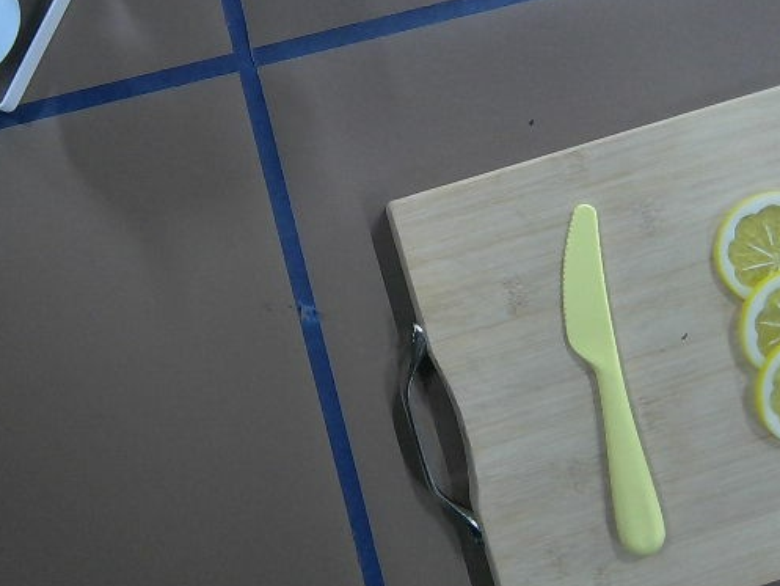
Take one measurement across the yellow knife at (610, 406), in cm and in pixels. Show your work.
Physical size ≈ 16.9 cm
Endpoints: (570, 223), (642, 553)
Size in pixels = sqrt((642 - 570)^2 + (553 - 223)^2) = 338 px
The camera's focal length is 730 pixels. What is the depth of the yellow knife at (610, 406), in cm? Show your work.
Distance from the camera = focal length * physical size / size in pixels = 730 * 16.9 / 338 = 36.5 cm
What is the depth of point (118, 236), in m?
0.374
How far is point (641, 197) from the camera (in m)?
0.367
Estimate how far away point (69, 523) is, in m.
0.371
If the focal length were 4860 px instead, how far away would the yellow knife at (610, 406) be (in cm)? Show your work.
Distance from the camera = focal length * physical size / size in pixels = 4860 * 16.9 / 338 = 243.0 cm
